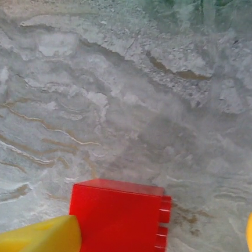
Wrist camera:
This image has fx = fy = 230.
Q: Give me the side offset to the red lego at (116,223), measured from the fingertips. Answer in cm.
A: left by 1.9 cm
